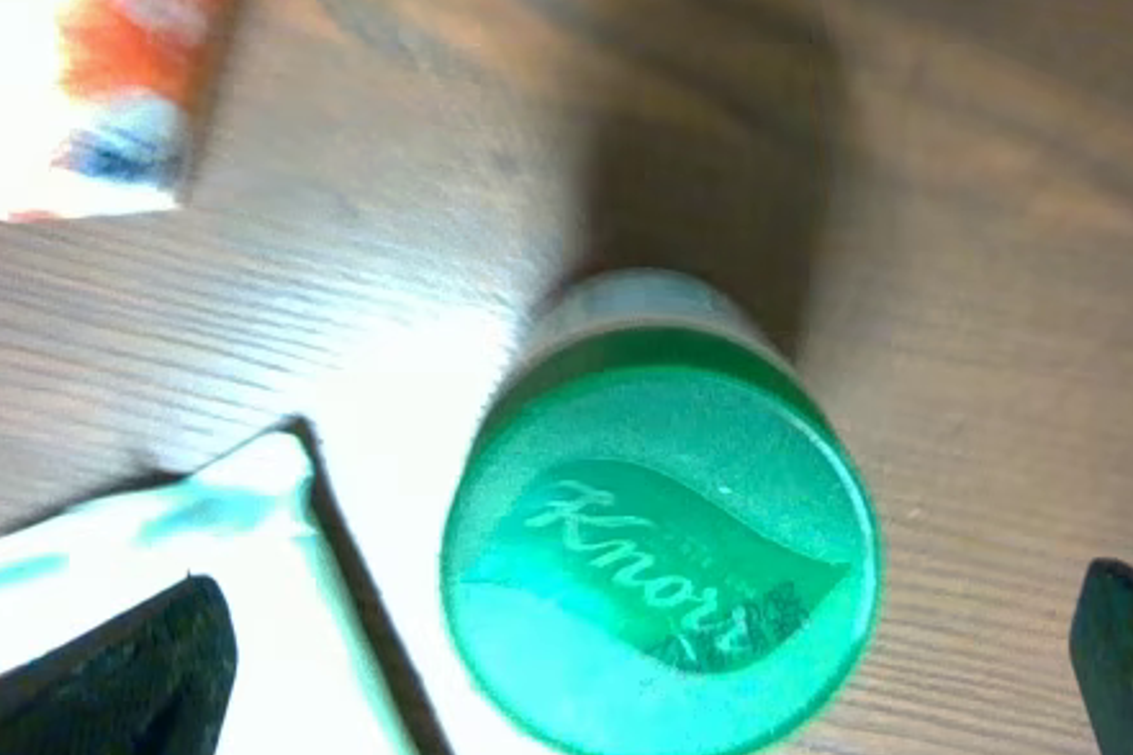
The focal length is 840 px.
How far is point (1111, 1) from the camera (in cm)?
18.5
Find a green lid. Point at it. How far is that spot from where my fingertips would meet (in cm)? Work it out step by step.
Where the fingertips would meet: pixel (635, 644), depth ≈ 9.5 cm
Green lid: pixel (658, 568), depth ≈ 12.2 cm
Forward = object depth - fingertip depth = 12.2 - 9.5 = 2.7 cm
Right of the fingertips ≈ 0.3 cm
Down from the fingertips ≈ -0.1 cm
Distance = √(forward² + right² + down²) = √(2.7² + 0.3² + (-0.1)²) = 2.7 cm
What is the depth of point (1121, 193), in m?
0.195
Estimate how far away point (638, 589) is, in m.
0.122
